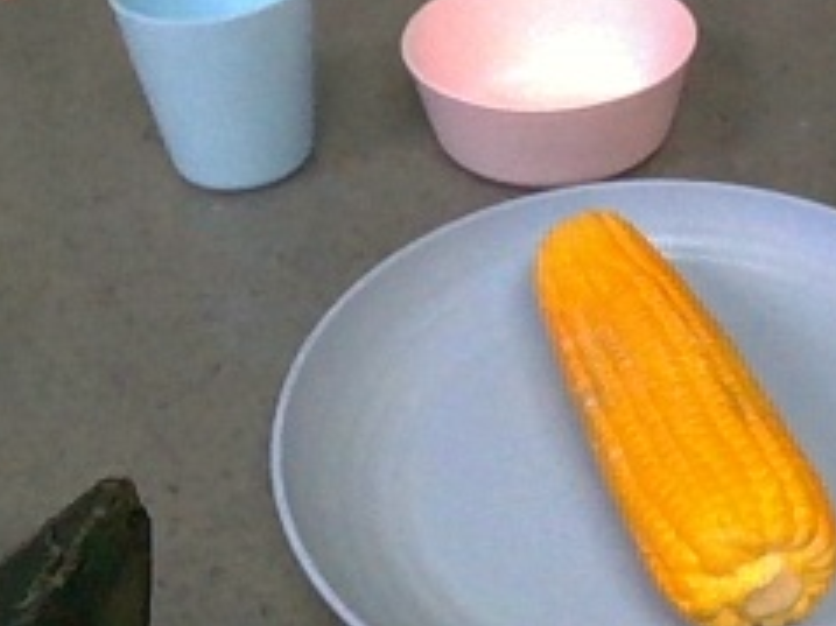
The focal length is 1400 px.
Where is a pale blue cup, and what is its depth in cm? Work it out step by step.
Position in the image: (250, 40)
Edge pixels: (133, 65), (311, 58)
Apparent size = √((311 - 133)² + (65 - 58)²) = 178 px
Physical size ≈ 6.5 cm
Distance = focal length · physical size / apparent size = 1400 · 6.5 / 178 = 51.1 cm
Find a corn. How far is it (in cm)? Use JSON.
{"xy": [725, 505], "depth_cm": 34.8}
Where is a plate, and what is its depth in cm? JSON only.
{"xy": [445, 512], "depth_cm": 40.0}
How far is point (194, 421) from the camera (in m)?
0.441
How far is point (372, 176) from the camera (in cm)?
55.9
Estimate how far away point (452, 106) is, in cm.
52.9
